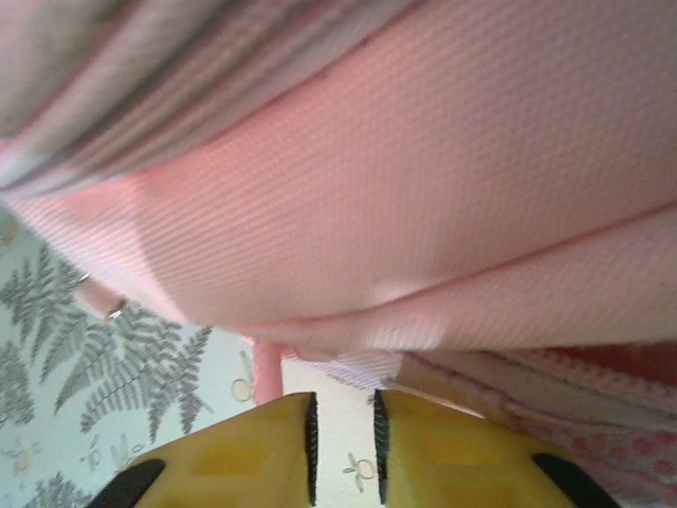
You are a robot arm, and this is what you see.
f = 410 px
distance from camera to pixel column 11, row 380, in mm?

~215 mm

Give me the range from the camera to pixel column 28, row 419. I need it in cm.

~20.5 cm

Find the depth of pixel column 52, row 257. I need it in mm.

~208 mm

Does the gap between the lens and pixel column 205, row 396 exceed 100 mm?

Yes

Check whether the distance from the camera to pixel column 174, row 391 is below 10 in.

Yes

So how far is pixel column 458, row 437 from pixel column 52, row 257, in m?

~0.219 m

